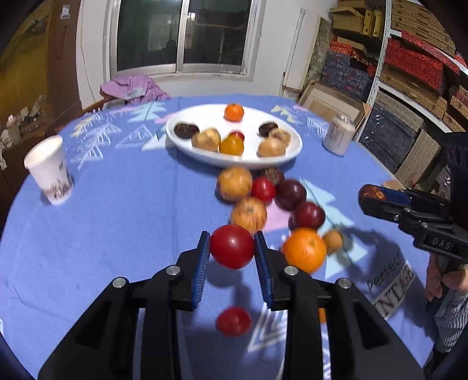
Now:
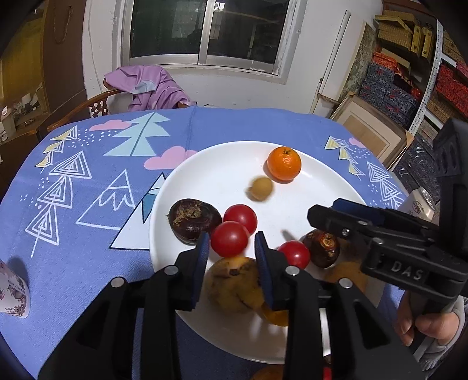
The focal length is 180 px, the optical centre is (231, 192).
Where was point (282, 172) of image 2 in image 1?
[232, 115]
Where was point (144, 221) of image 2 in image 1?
[159, 140]
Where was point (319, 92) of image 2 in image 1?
[283, 85]
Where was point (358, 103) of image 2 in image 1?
[319, 89]
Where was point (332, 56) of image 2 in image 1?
[291, 51]
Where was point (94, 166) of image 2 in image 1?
[121, 127]
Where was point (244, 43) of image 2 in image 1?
[214, 50]
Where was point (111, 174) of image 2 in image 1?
[134, 127]
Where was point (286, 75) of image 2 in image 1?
[252, 74]
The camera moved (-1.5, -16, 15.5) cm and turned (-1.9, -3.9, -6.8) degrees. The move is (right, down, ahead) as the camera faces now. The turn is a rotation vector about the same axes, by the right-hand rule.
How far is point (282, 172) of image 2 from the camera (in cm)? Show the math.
Match in image 1: (232, 115)
Lens distortion: too large to triangulate
Depth ≈ 22.1 cm
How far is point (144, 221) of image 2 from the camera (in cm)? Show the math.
Match in image 1: (159, 140)
Lens distortion: too large to triangulate
Depth ≈ 17.1 cm
